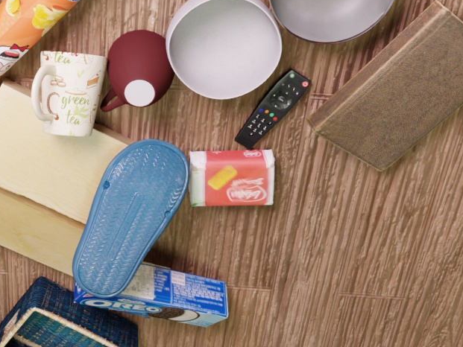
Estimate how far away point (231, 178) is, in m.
0.906
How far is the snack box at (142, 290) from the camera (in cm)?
96.4
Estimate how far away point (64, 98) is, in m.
0.770
